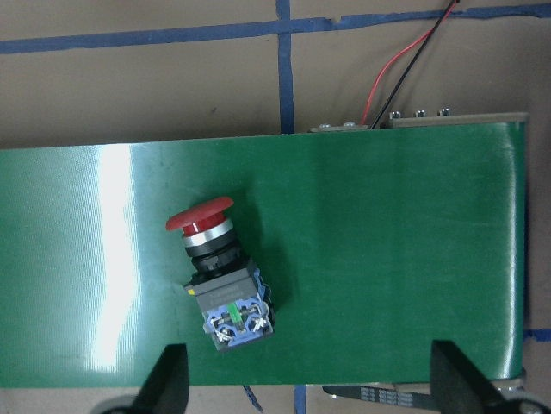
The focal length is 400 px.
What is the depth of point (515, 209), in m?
0.23
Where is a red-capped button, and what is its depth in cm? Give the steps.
Location: (205, 216)
Opposite edges: (196, 205), (205, 230)
Size in pixels = √((205 - 196)² + (230 - 205)²) = 27 px
Real size ≈ 1.5 cm
Depth = focal length × real size / size in pixels = 400 × 1.5 / 27 = 22.2 cm
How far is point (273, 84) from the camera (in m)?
0.29
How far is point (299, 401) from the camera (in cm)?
32.3
